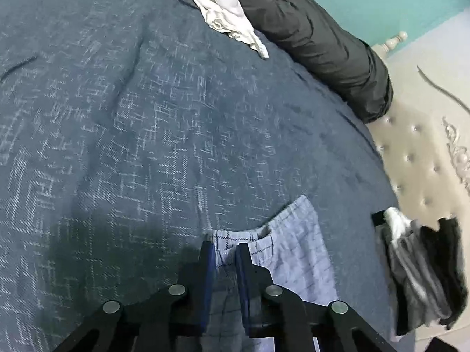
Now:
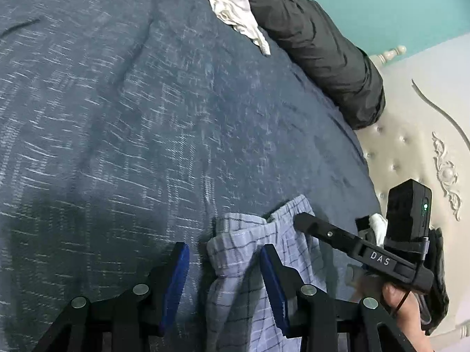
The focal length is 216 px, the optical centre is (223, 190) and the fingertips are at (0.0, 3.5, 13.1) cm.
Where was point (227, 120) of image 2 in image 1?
[221, 130]
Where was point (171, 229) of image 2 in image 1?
[165, 237]
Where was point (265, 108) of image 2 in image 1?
[264, 113]
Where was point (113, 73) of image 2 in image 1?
[105, 101]
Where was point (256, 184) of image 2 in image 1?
[254, 189]
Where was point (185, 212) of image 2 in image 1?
[178, 221]
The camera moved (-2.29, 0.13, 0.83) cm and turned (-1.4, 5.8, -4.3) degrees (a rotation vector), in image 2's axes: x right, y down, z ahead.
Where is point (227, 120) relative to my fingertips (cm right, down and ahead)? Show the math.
Match in image 1: (221, 130)
Lens distortion: small
Without the rotation = (221, 130) rotated by (1.4, -5.8, 4.3) degrees = (204, 123)
Disparity in x = 204 − 227 = -23 px
Pixels from centre = 204 − 223 = -19 px
Depth = (focal length × move right − pixels from centre × move ahead) ÷ disparity = (216 × (-2.29) − (-19) × 0.83) ÷ (-23) = (-494.64 − (-15.77)) ÷ (-23) = -478.87 ÷ (-23) = 20.8 cm
Right of the camera ≈ 0.4 cm
Down from the camera ≈ -7.0 cm
From the fingertips = (right, down, depth) − fingertips = (0.4, -7.0, 20.8) − (0.0, 3.5, 13.1) = (0.4, -10.5, 7.7) cm
Between the fingers? no
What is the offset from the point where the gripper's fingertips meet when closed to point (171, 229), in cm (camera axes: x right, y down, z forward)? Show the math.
Match in image 1: (165, 237)
Lens distortion: small
Without the rotation = (165, 237) rotated by (1.4, -5.8, 4.3) degrees = (138, 228)
Disparity in x = 138 − 171 = -33 px
Pixels from centre = 138 − 223 = -85 px
Depth = (focal length × move right − pixels from centre × move ahead) ÷ disparity = (216 × (-2.29) − (-85) × 0.83) ÷ (-33) = (-494.64 − (-70.55)) ÷ (-33) = -424.09 ÷ (-33) = 12.9 cm
Right of the camera = (x − centre x) × depth ÷ focal length = (171 − 223) × 12.9 ÷ 216 = -3.1 cm
Down from the camera = (y − centre y) × depth ÷ focal length = (229 − 190) × 12.9 ÷ 216 = 2.3 cm
From the fingertips = (right, down, depth) − fingertips = (-3.1, 2.3, 12.9) − (0.0, 3.5, 13.1) = (-3.1, -1.2, -0.2) cm
Between the fingers? maybe
